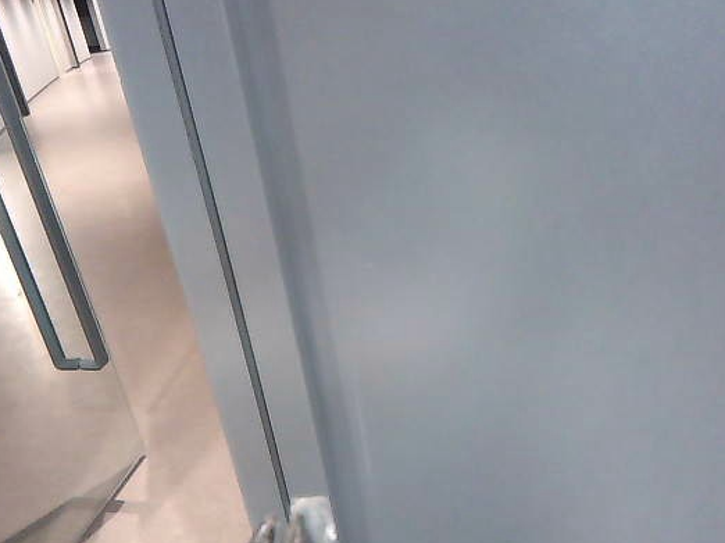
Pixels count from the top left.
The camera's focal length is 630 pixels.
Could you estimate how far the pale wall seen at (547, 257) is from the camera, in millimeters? about 253 mm
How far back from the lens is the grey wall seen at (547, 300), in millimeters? about 261 mm
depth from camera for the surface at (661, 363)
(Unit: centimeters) about 26.6 cm
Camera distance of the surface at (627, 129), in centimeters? about 23.0 cm
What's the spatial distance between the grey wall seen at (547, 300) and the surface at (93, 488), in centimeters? about 171.4 cm
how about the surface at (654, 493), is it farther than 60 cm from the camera no
